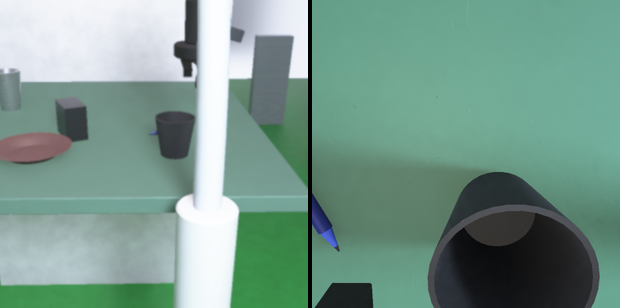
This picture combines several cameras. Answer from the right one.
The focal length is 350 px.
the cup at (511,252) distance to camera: 23.3 cm
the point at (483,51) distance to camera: 20.9 cm
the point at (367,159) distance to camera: 22.7 cm
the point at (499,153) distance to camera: 22.6 cm
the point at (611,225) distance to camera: 24.1 cm
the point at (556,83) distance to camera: 21.4 cm
